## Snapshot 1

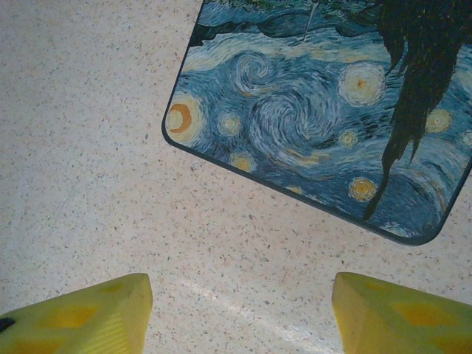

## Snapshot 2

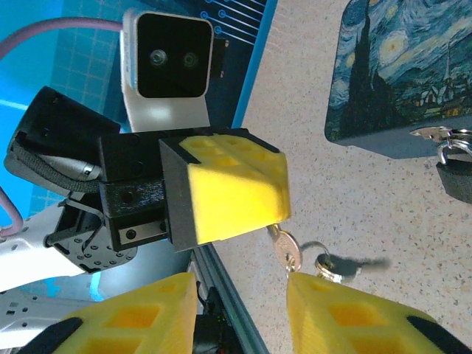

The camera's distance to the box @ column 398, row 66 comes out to 185 mm.
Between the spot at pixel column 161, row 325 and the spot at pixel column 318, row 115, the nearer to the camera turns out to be the spot at pixel column 161, row 325.
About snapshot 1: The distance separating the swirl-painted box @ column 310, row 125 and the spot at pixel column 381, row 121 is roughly 36 mm.
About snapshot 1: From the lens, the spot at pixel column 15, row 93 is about 377 mm away.
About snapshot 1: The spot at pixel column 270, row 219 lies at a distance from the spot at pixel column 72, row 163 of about 245 mm.
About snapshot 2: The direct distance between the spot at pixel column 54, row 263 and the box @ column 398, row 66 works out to 324 mm.
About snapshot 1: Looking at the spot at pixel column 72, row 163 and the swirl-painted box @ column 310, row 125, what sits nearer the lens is the swirl-painted box @ column 310, row 125.
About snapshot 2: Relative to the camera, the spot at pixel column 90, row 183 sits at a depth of 212 mm.
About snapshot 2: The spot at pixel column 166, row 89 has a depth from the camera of 158 mm.
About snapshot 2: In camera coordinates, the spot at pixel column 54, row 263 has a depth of 267 mm.
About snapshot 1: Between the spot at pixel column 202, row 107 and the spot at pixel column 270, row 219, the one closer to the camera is the spot at pixel column 202, row 107.
